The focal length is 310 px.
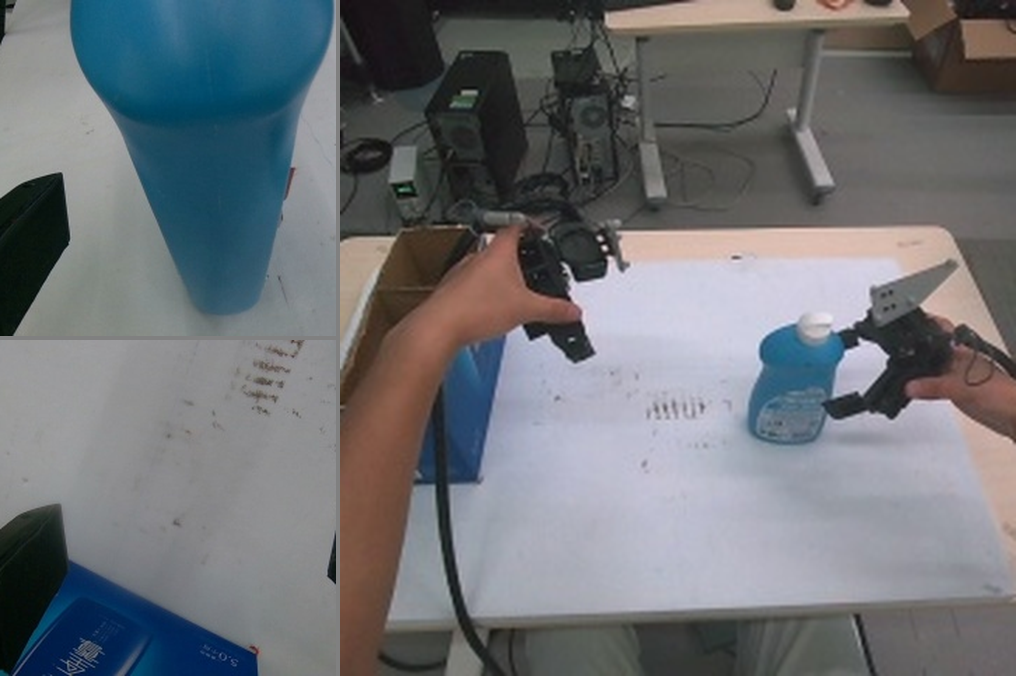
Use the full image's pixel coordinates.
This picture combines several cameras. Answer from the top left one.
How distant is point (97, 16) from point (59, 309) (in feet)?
0.598

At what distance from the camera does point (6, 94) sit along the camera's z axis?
32.8 cm

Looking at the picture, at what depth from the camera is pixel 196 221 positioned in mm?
81

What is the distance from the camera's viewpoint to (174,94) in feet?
0.157

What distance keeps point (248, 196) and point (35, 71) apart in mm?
339

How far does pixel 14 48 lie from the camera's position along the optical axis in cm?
38.3

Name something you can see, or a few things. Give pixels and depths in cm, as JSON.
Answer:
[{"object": "bottle", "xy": [212, 174], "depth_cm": 6.3}]

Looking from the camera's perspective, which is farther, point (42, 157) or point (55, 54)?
point (55, 54)

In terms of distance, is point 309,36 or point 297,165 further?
point 297,165

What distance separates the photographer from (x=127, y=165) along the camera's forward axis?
0.242 m

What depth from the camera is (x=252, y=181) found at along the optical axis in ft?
0.220

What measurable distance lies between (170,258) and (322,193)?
11.0cm

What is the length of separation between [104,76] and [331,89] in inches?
10.18

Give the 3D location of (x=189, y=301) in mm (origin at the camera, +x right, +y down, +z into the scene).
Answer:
(13, 77, 175)

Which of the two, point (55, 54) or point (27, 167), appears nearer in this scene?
point (27, 167)

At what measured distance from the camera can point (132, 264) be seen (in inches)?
7.65

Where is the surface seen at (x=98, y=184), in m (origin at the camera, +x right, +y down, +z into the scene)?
(-0.053, 0.012, 0.237)

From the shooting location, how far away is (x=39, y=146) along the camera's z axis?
0.273 metres
